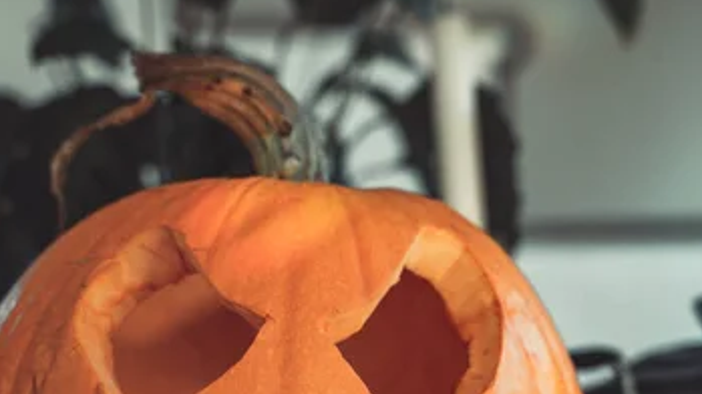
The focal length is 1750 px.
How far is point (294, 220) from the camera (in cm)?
75.5
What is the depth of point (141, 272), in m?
0.76
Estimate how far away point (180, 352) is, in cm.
77.7
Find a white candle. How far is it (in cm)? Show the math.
Position in the image: (457, 117)
Endpoints: (449, 11), (469, 220)
Size in the image = √((469 − 449)² + (220 − 11)²) = 210 px
Physical size ≈ 13.3 cm
Depth = focal length × physical size ÷ size in the image = 1750 × 13.3 ÷ 210 = 110.8 cm
